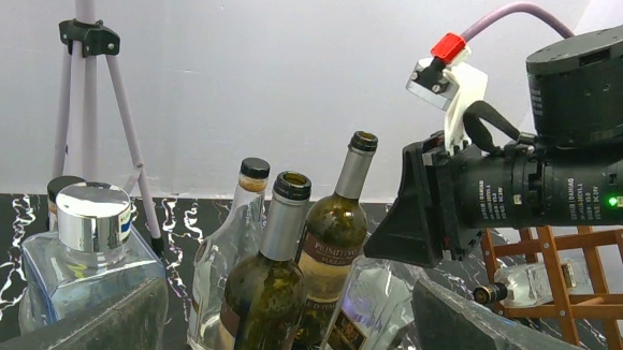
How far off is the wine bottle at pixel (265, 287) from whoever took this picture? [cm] about 35.2cm
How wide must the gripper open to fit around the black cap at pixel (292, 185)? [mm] about 27mm
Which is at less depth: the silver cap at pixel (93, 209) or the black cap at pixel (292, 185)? the silver cap
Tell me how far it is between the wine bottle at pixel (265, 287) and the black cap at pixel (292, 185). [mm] about 92mm
